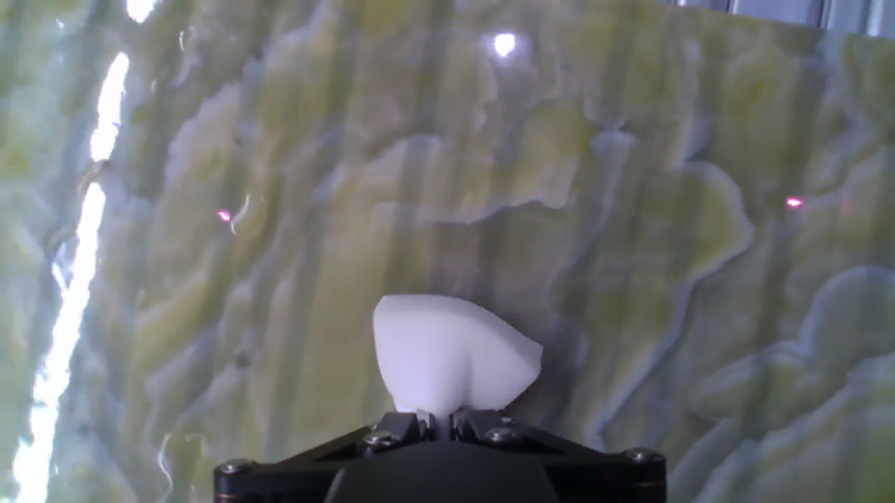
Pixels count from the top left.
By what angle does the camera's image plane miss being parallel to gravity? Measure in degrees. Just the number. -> 84
